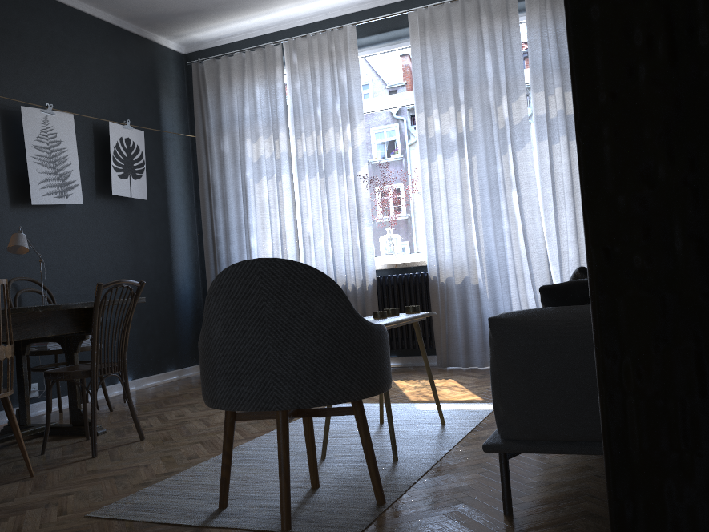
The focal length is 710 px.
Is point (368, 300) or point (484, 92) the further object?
point (368, 300)

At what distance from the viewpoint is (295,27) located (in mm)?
6121

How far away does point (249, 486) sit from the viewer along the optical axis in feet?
8.49

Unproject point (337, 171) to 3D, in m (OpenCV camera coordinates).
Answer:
(-0.14, -0.77, 5.75)

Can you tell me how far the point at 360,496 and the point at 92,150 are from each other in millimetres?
4001

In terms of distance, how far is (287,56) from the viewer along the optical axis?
5954mm

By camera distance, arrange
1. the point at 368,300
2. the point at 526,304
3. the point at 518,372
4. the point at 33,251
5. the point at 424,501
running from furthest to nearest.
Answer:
the point at 368,300 → the point at 526,304 → the point at 33,251 → the point at 424,501 → the point at 518,372

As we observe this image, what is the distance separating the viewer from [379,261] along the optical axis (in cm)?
605

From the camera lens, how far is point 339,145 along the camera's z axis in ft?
18.8

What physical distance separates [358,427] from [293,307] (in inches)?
19.1

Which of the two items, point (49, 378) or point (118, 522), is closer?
point (118, 522)

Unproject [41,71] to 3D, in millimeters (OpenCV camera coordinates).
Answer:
(-2216, -1375, 5002)

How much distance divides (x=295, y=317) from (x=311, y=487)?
0.76 m

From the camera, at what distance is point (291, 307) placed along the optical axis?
2.09 meters

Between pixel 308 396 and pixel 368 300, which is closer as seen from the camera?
pixel 308 396

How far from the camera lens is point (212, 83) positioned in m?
6.24

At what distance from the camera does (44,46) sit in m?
5.05

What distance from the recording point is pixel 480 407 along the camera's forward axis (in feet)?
12.3

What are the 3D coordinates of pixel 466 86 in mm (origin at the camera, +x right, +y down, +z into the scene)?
(838, -1344, 5312)

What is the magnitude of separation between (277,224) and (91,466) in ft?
10.6

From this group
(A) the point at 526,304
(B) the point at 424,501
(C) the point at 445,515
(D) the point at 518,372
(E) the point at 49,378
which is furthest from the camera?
(A) the point at 526,304

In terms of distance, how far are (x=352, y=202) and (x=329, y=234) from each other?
34 cm

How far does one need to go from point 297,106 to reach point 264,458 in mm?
3602
